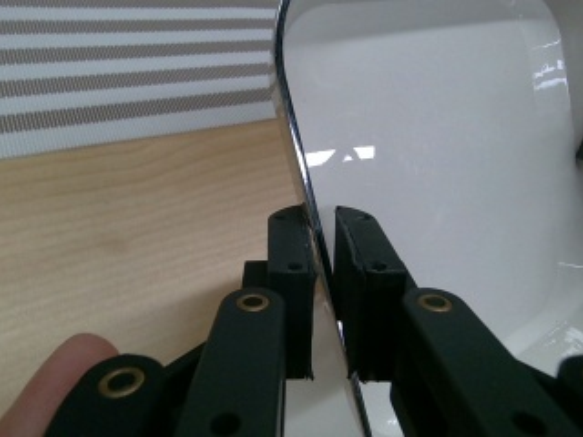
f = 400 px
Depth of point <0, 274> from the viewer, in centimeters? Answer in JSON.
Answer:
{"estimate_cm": 16.0}
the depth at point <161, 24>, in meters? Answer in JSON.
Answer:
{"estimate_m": 0.259}
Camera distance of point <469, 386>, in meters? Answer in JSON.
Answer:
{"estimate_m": 0.052}
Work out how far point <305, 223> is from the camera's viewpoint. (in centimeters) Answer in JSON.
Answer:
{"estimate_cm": 10.2}
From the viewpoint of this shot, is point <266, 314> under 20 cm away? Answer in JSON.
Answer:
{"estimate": true}
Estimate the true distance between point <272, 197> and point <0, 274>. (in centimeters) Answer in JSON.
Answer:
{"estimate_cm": 13.3}
